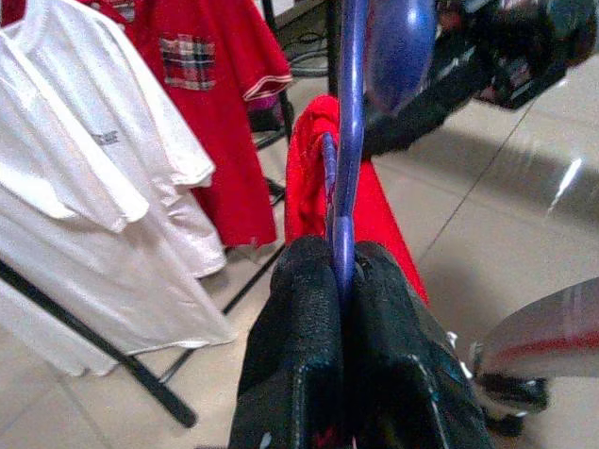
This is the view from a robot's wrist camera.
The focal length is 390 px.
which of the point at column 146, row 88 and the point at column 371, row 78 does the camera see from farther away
The point at column 146, row 88, by depth.
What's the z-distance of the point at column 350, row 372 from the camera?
Somewhere near 0.065 meters.
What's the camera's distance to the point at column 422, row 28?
Roughly 0.070 meters from the viewpoint.
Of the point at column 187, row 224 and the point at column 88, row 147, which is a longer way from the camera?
It would be the point at column 187, row 224.
